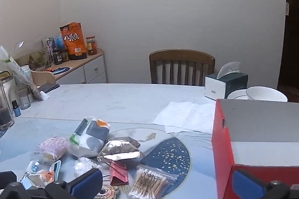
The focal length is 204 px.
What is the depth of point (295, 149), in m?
0.423
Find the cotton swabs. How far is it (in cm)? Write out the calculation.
Pixel: (149, 186)
Endpoints: (132, 182), (163, 194)
Apparent size = sqrt((163 - 132)^2 + (194 - 182)^2) = 33 px
Real size ≈ 5.6 cm
Distance = focal length * real size / apparent size = 204 * 5.6 / 33 = 34.6 cm
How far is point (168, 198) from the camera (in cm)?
33.2
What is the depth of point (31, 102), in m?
0.723
